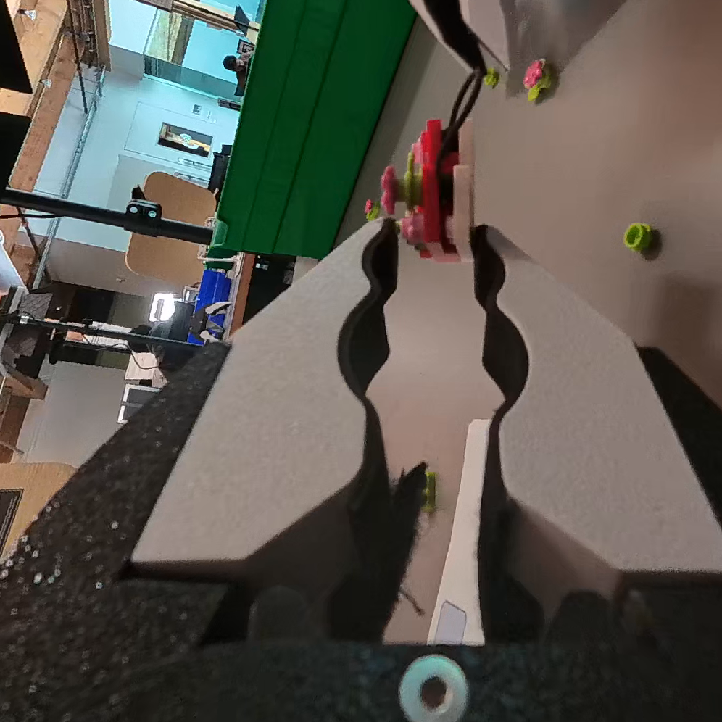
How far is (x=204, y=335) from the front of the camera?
1.956m

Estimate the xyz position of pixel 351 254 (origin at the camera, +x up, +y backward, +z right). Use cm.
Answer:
(2.2, -11.7, -0.1)

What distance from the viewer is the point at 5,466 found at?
576mm

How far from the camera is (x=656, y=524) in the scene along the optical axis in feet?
0.220

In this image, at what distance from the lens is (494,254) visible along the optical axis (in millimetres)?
116

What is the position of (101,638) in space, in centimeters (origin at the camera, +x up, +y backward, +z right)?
(-2.6, -6.4, -2.4)

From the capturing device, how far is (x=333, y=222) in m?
0.510

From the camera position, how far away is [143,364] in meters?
4.098

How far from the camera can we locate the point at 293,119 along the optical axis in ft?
1.429

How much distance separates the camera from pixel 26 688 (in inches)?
2.43

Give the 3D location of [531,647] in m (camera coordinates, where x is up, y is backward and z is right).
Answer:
(-0.025, -0.055, 0.016)

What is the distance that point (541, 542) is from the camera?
7.0cm
